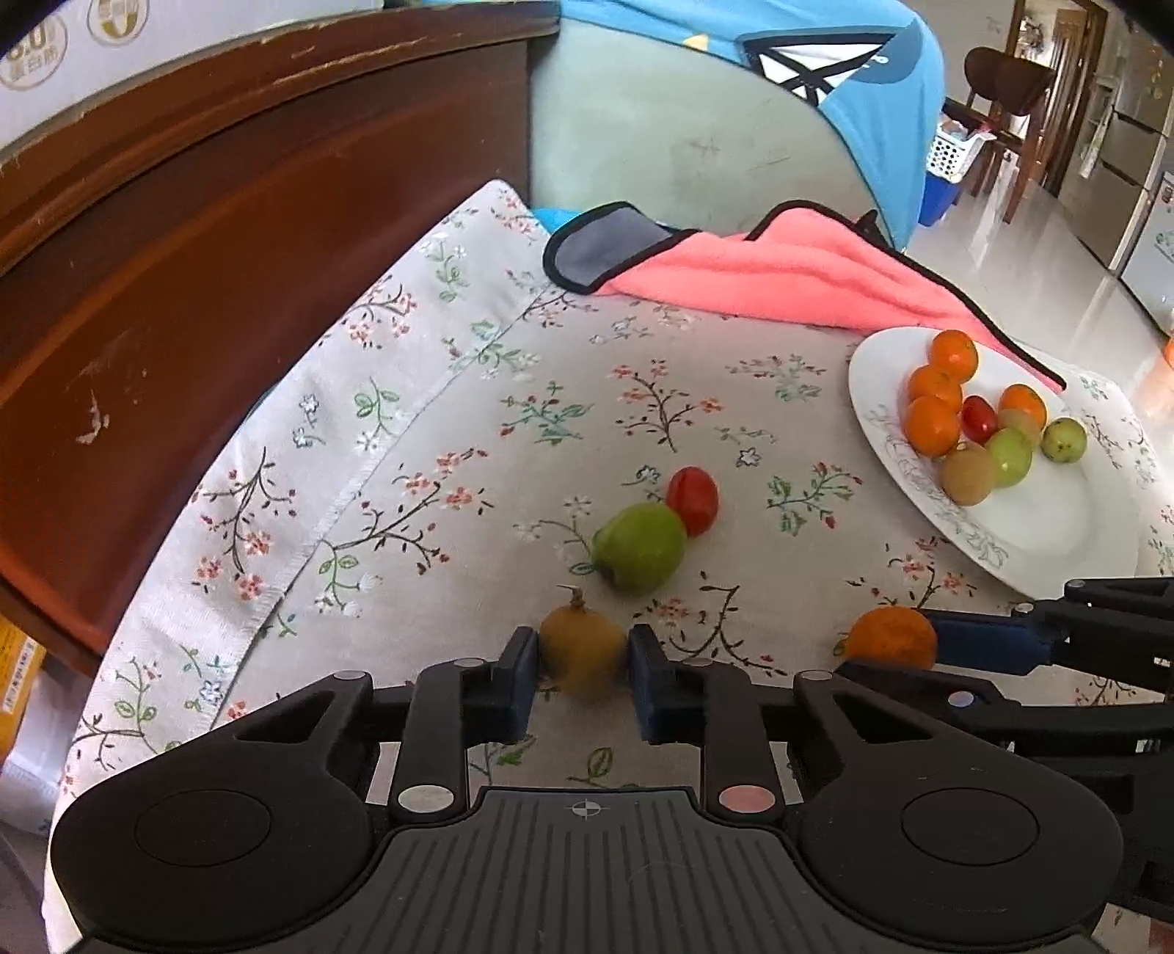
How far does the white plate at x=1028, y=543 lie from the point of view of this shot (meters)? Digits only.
0.204
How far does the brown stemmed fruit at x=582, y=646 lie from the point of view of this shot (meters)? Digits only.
0.147
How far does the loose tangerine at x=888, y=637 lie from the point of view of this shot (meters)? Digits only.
0.150
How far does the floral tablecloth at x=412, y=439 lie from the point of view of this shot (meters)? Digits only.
0.235
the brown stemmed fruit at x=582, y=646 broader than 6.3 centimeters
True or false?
false
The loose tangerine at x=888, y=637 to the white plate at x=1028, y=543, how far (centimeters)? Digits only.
13.4
